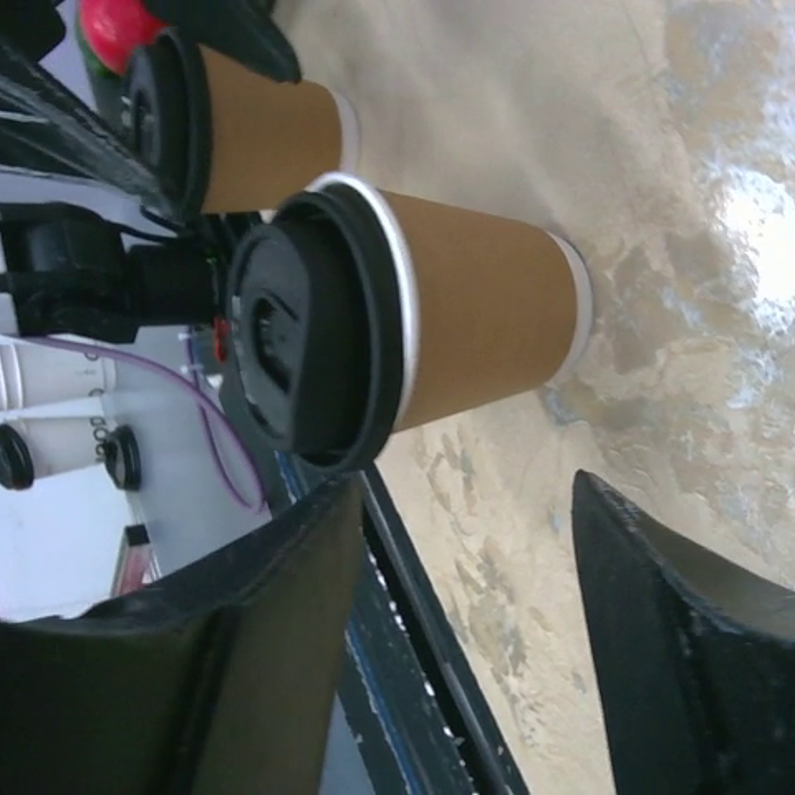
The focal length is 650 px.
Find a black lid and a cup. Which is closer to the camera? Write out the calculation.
Black lid: at (5, 448), depth ≈ 81.7 cm
Cup: at (388, 313), depth ≈ 17.4 cm
Depths: 17.4 < 81.7
Closer to the camera: cup
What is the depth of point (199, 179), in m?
0.300
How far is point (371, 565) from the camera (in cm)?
39.6
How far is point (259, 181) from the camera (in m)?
0.323
